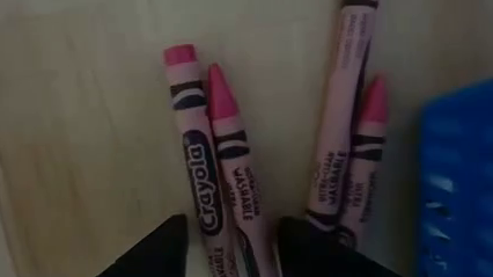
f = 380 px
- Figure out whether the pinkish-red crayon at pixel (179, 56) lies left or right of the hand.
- I'd say left.
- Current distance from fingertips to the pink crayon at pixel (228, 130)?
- approx 32 millimetres
